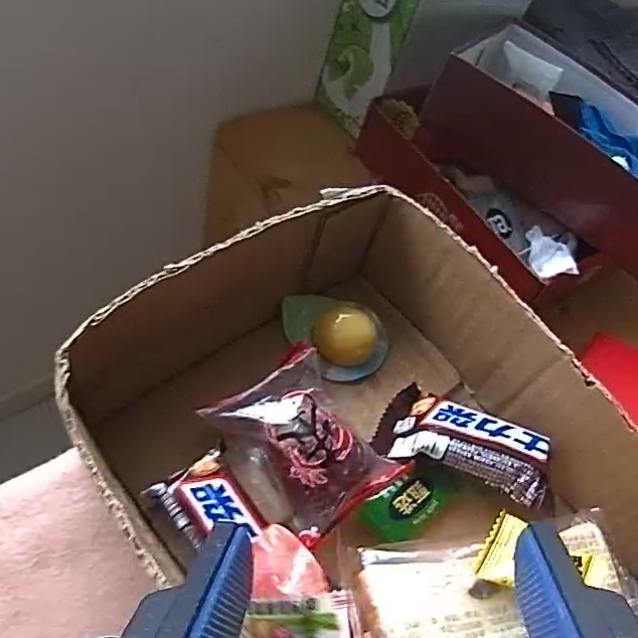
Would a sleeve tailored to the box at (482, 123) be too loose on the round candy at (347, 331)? yes
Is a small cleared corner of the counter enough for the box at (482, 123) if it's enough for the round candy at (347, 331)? no
